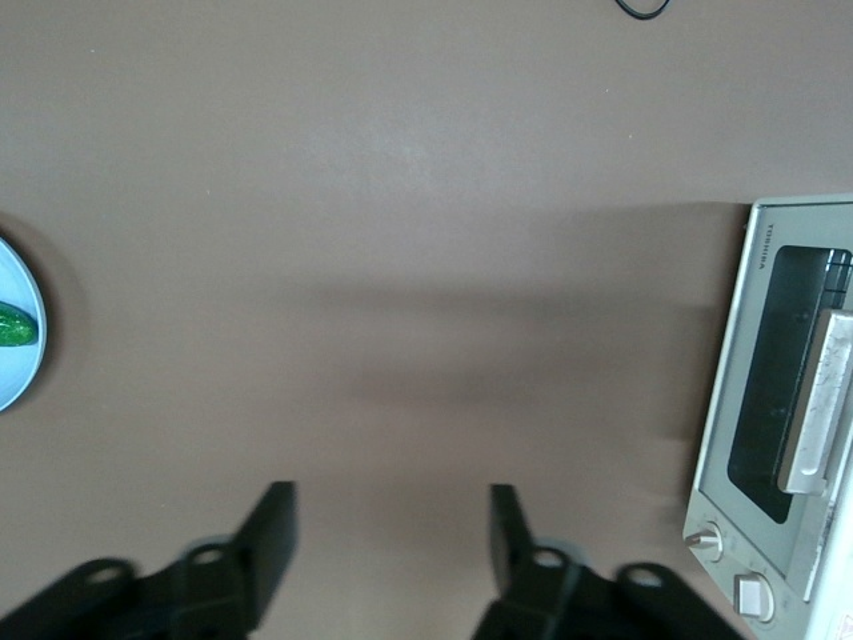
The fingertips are 38 centimeters off the work surface.
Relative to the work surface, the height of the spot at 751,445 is 5 centimeters.
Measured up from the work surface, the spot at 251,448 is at 0 centimeters.
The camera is 52 centimeters above the work surface.
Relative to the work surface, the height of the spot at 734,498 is 9 centimeters.
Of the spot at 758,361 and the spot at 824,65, the spot at 758,361 is higher.
